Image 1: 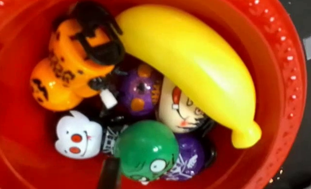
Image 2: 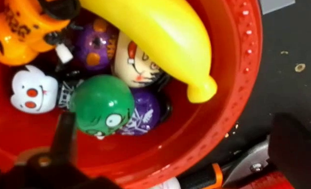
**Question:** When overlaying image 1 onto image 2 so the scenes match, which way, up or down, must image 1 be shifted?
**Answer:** Up.

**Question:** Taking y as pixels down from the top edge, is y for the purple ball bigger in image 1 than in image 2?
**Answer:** Yes.

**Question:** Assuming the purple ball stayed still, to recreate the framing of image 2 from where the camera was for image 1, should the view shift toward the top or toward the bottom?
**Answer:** Toward the bottom.

